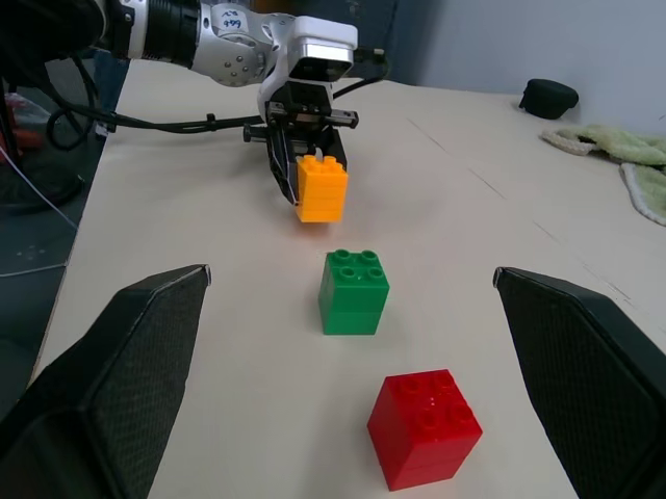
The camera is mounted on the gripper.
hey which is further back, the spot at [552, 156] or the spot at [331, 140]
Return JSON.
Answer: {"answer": "spot at [552, 156]"}
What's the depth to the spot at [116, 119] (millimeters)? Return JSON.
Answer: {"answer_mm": 390}
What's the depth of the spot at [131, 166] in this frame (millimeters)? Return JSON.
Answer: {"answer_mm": 364}
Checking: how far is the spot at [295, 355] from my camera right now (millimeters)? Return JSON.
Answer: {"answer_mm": 223}
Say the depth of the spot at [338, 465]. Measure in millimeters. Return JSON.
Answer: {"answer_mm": 177}
